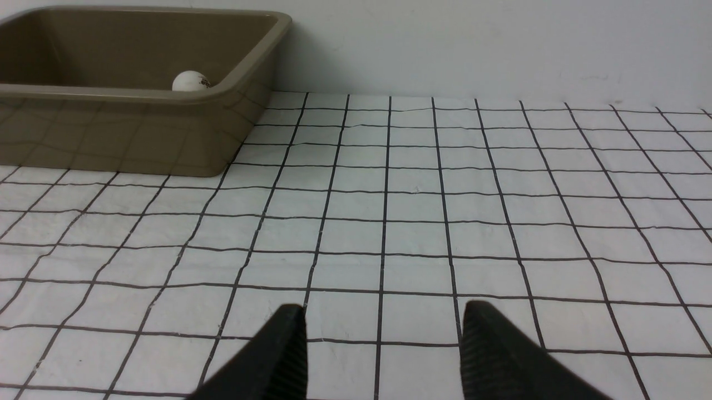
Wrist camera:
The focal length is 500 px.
| 3D distance between the surface at column 450, row 152 and the box at pixel column 167, row 133 (cm) | 25.0 |
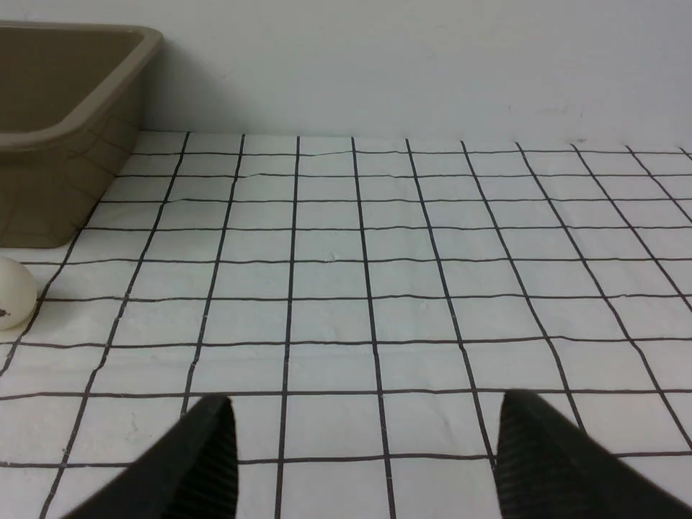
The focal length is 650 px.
| 3D distance between the surface at column 451, row 316 and the box at pixel column 2, row 138 (cm) | 26.7 |
